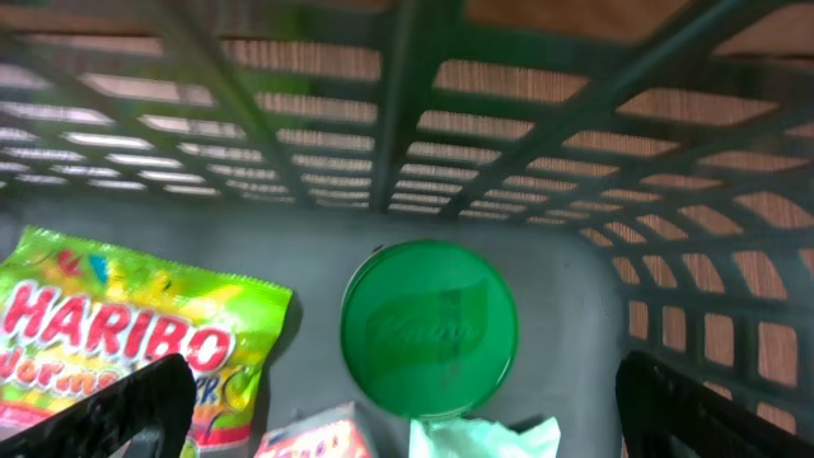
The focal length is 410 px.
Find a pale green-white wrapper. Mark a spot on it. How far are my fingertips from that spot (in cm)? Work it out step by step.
Where the fingertips would meet: pixel (404, 375), depth ≈ 9.5 cm
Pale green-white wrapper: pixel (490, 438), depth ≈ 21.7 cm
Forward = object depth - fingertip depth = 21.7 - 9.5 = 12.2 cm
Right of the fingertips ≈ 4.4 cm
Down from the fingertips ≈ 7.6 cm
Total distance = √(forward² + right² + down²) = √(12.2² + 4.4² + 7.6²) = 15.0 cm
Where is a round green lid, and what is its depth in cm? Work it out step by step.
Pixel: (427, 327)
Opposite edges: (340, 329), (518, 329)
Apparent span = 518 - 340 = 178 px
True span ≈ 6.4 cm
Depth = focal length · true span / apparent span = 410 · 6.4 / 178 = 14.7 cm
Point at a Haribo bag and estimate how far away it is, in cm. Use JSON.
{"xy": [121, 337], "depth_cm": 19.4}
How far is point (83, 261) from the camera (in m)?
0.209
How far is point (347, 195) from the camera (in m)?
0.183
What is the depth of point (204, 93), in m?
0.088
